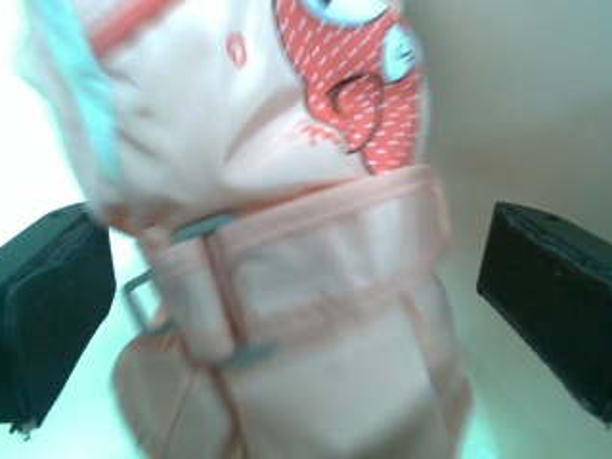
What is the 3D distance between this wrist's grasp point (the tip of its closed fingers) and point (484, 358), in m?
0.12

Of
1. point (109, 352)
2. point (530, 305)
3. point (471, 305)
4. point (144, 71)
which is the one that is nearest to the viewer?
point (144, 71)

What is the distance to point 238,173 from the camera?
0.07 metres

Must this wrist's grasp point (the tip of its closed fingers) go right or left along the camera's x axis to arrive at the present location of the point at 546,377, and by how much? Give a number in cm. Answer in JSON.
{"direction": "right", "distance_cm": 10.4}

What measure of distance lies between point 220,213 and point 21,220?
12.0 cm

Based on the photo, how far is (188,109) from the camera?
0.218 ft

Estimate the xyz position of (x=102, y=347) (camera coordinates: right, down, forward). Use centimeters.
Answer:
(-7.8, 4.5, 15.1)

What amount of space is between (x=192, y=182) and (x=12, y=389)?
43 millimetres

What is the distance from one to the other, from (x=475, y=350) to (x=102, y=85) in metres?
0.18

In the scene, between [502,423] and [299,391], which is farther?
[502,423]

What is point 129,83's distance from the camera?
0.07 m

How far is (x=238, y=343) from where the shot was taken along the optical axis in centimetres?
6.9

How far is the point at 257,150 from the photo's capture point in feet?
0.23

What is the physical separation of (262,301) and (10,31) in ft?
0.53

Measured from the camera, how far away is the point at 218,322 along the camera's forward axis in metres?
0.07

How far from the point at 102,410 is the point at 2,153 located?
10.5cm

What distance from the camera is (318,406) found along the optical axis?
6.9 centimetres

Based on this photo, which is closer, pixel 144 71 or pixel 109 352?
pixel 144 71

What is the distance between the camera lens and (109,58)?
64 millimetres

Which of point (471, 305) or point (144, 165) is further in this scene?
point (471, 305)

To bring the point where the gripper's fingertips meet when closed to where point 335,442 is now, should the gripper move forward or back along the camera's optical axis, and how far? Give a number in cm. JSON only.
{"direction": "back", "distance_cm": 4.3}

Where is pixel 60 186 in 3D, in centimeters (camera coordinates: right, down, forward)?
(-9.4, -1.7, 15.1)

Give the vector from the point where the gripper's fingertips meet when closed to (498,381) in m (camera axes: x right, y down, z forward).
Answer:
(0.083, 0.064, 0.075)

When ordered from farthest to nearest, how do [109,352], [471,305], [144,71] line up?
[471,305], [109,352], [144,71]

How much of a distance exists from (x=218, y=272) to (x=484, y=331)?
151 mm

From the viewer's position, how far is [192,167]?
68 millimetres

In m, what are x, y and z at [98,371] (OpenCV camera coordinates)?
(-0.079, 0.054, 0.151)
